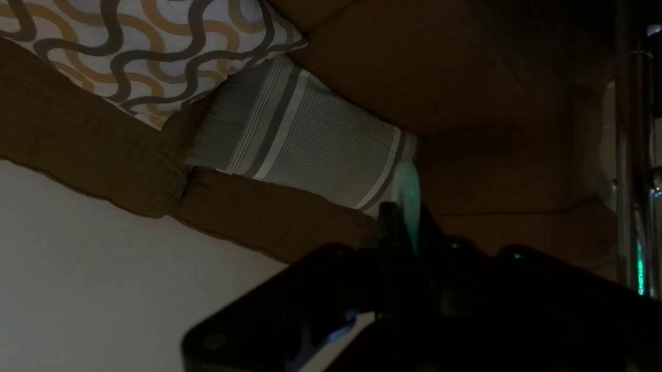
Give me the depth of the point at 521,134. Answer in millimeters. Tell me briefly.
Somewhere near 910 mm.

Give me the depth of the point at 605,185. Answer in millimeters. Tell me briefly.
Somewhere near 963 mm.

Give me the depth of the point at 115,120. Answer in millimeters. Tell me briefly.
Somewhere near 831 mm.

